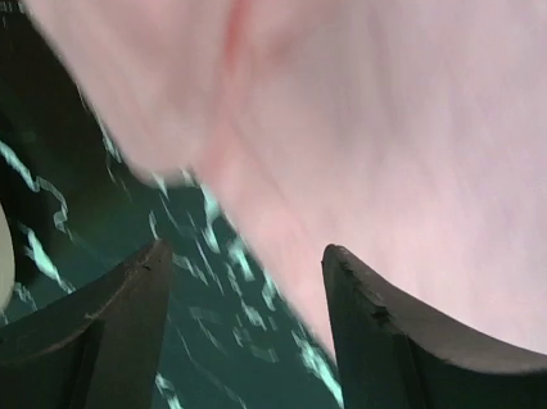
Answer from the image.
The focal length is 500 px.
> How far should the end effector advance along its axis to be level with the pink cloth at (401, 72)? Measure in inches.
Roughly 2 inches ahead of the tips.
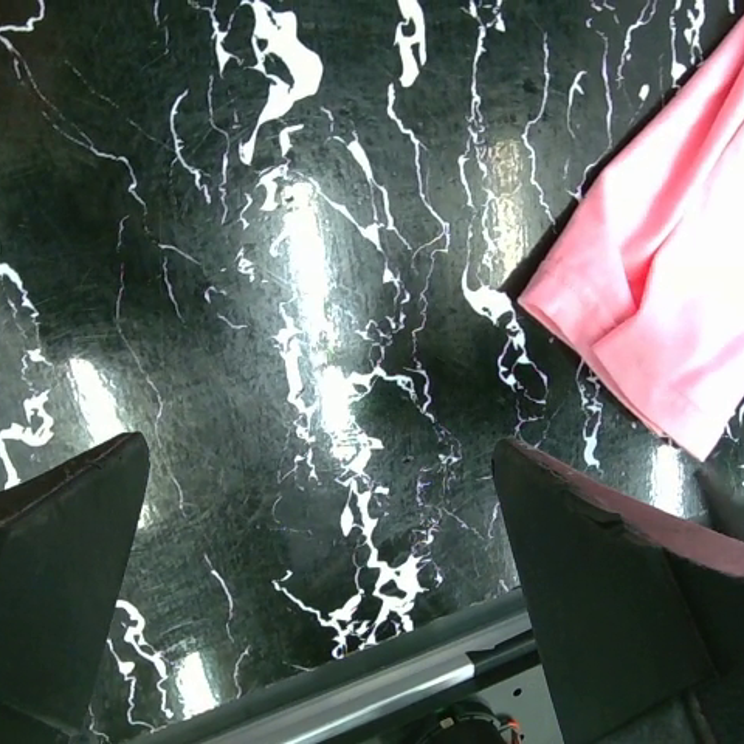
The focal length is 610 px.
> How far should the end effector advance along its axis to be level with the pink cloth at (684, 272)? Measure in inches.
Roughly 6 inches ahead of the tips.
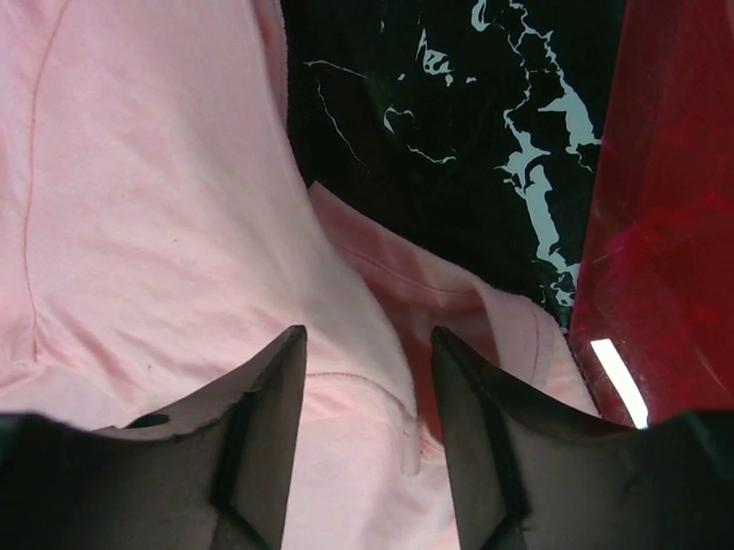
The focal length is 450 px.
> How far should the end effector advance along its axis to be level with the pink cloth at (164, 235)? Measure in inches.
Roughly 1 inch ahead of the tips.
